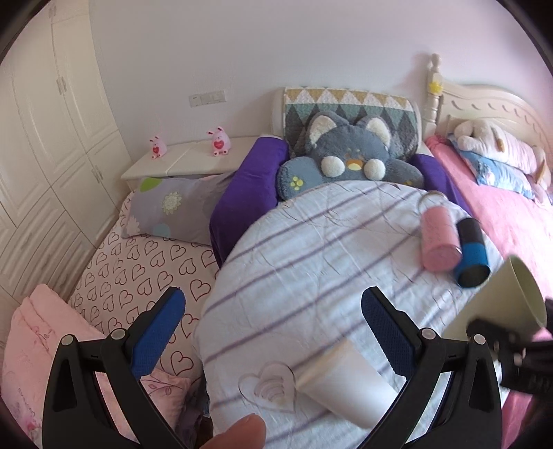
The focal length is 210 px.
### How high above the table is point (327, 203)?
0.0 cm

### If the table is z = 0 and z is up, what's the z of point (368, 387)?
5.1 cm

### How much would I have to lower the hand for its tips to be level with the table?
14.1 cm

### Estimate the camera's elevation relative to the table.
25.9 cm

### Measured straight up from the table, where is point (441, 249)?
5.0 cm

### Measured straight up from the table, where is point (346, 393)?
5.5 cm

